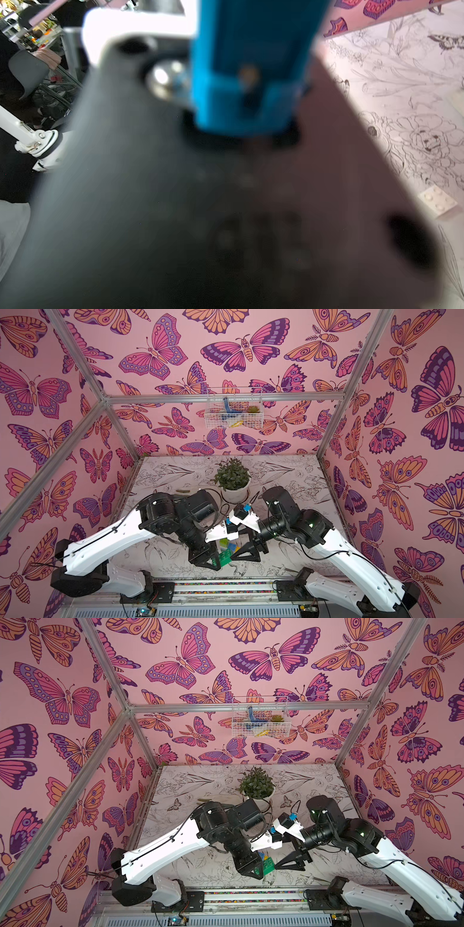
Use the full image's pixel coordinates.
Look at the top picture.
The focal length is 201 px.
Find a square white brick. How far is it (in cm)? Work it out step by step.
Pixel: (438, 202)
Opposite edges: (428, 207), (446, 193)
Apparent span = sqrt((446 - 428)**2 + (207 - 193)**2) = 23 px
True span ~ 3.3 cm
Distance from the camera = focal length * true span / apparent span = 201 * 3.3 / 23 = 28.8 cm
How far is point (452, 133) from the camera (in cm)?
35.0
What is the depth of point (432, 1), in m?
0.577
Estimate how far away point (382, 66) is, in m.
0.481
